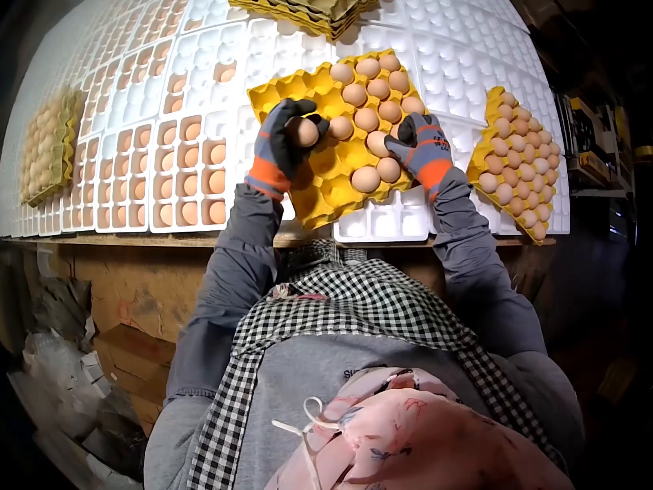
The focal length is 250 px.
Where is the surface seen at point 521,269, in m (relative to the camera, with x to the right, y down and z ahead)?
(1.390, 0.190, 1.376)

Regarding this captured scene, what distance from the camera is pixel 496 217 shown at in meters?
0.465

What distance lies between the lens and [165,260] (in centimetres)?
121.4

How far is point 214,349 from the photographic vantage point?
222mm

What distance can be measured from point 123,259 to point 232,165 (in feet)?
4.487

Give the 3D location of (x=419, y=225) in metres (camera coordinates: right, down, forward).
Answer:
(0.194, -0.038, 0.493)

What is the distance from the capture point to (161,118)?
0.390 meters

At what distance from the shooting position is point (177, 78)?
400mm

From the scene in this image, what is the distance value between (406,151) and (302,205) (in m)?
0.194

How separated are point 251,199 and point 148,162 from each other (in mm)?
321

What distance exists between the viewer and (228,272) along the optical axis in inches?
11.03

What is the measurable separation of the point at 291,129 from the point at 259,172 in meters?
0.077

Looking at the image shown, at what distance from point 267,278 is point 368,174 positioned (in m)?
0.228

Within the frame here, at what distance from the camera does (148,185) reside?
0.405 meters

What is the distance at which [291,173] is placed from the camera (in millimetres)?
325

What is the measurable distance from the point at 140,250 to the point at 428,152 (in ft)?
5.018

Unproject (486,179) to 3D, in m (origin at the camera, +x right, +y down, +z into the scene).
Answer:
(0.314, -0.124, 0.405)

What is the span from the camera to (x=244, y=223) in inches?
11.38
